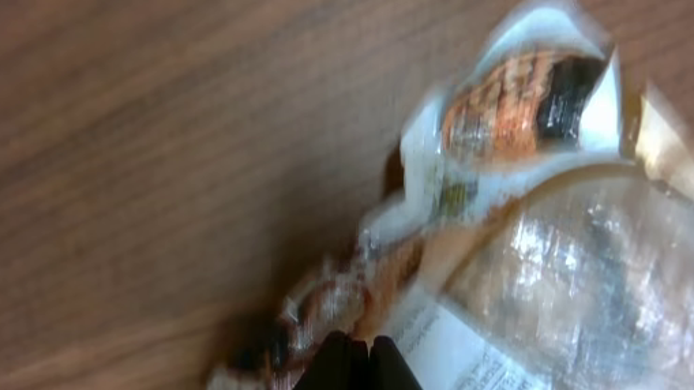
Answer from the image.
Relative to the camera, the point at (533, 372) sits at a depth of 3.7in.
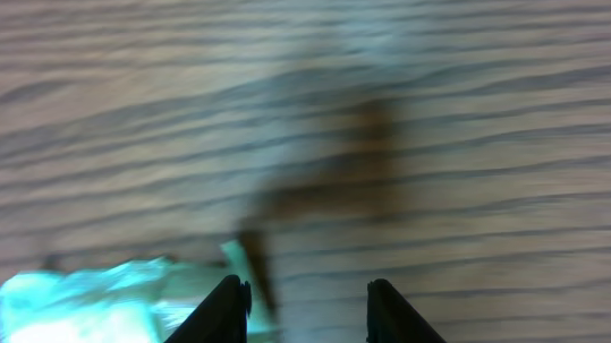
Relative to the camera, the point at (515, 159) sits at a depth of 4.4in.
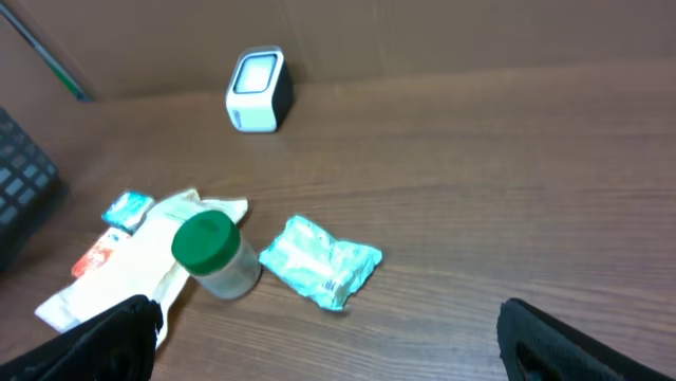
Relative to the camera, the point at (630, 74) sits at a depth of 18.6in.
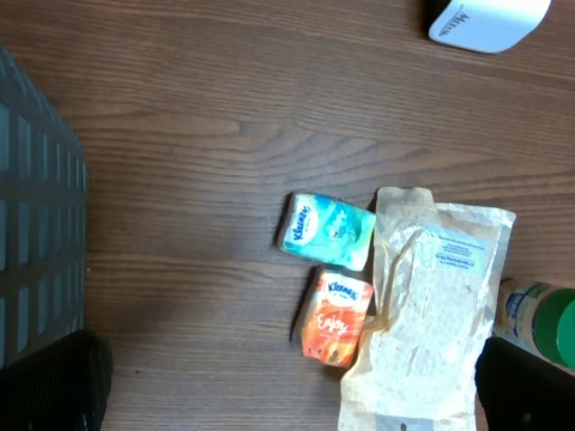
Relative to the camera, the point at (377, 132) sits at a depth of 14.4in.
